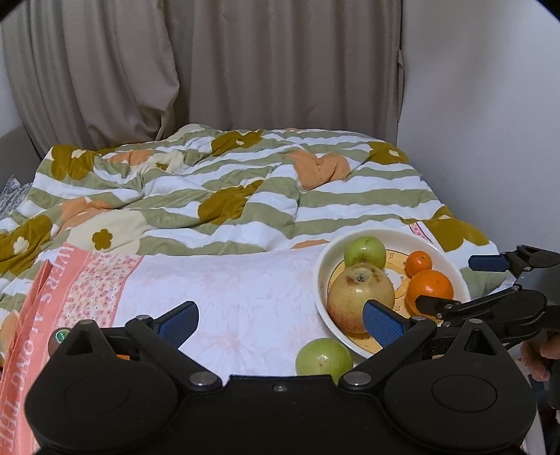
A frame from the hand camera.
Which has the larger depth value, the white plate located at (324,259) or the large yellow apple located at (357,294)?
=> white plate
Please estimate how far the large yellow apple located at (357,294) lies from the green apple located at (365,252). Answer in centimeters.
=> 7.3
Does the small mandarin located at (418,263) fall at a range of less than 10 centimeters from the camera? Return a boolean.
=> false
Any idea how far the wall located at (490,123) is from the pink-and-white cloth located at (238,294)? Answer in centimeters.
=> 91.3
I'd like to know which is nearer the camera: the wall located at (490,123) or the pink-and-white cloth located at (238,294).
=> pink-and-white cloth
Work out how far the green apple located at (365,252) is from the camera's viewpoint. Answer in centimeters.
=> 29.5
